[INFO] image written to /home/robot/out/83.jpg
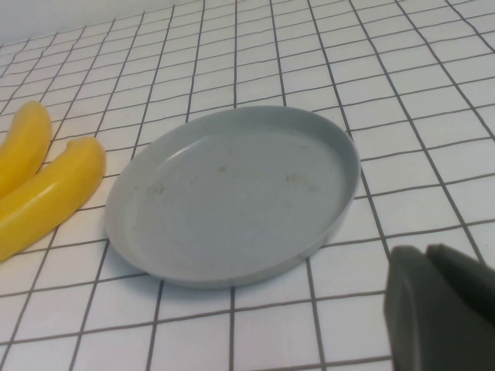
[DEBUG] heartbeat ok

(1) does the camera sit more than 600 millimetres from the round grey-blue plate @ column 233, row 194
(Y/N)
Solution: N.
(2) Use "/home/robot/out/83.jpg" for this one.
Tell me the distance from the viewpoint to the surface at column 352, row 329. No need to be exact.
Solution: Roughly 257 millimetres from the viewpoint.
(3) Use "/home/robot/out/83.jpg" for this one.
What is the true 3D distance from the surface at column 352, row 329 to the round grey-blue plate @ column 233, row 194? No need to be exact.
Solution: Around 144 millimetres, point to point.
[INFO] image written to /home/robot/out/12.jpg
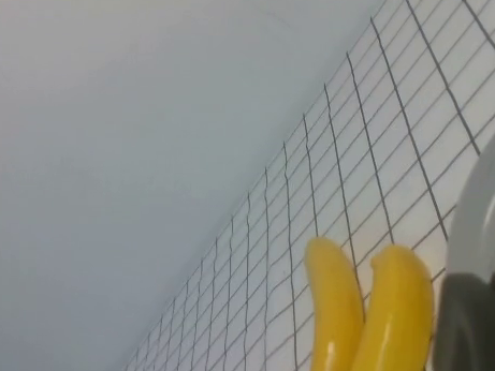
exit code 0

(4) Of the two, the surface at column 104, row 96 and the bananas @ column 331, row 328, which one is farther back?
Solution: The surface at column 104, row 96, by depth.
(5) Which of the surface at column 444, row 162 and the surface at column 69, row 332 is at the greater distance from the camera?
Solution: The surface at column 69, row 332 is further.
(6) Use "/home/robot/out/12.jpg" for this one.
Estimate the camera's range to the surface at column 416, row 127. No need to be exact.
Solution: The depth is 559 millimetres.
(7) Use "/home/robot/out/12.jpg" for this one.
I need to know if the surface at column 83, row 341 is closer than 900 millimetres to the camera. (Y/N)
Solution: N.
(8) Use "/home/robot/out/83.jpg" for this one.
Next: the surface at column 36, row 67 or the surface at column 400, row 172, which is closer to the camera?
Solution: The surface at column 400, row 172, by the look of it.
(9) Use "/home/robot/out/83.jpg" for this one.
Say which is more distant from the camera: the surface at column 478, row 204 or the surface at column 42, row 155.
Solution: I think the surface at column 42, row 155.
